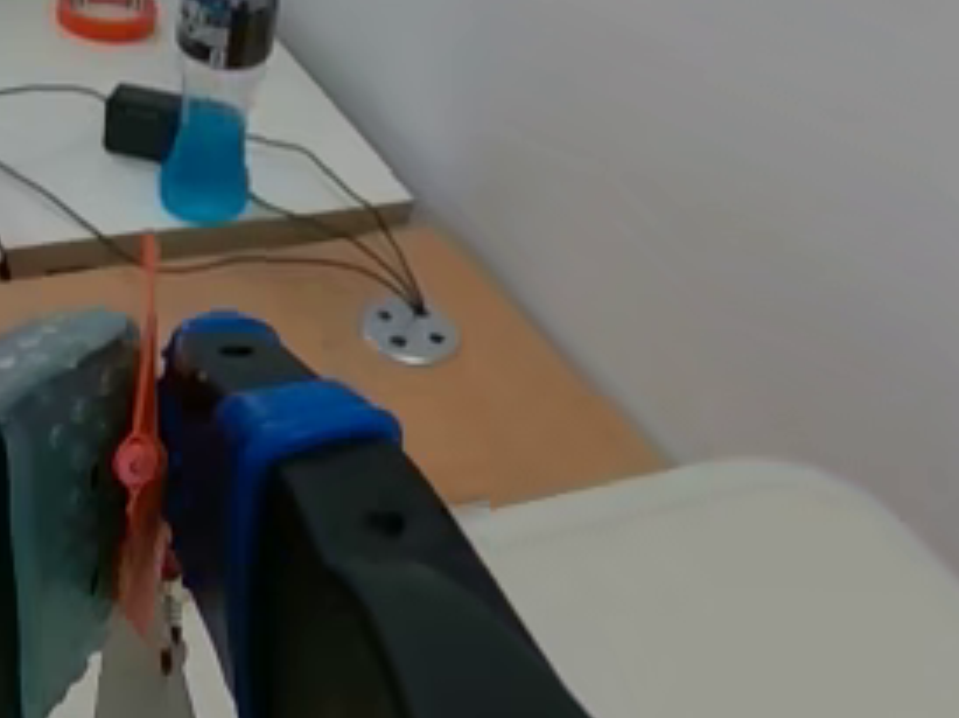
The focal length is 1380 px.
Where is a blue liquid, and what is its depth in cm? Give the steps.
Pixel: (208, 173)
Edge pixels: (204, 103), (204, 222)
Apparent span = 222 - 103 = 119 px
True span: about 9.1 cm
Depth = focal length * true span / apparent span = 1380 * 9.1 / 119 = 105.5 cm
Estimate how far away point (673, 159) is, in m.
0.85
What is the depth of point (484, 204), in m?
1.04
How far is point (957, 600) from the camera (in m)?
0.55
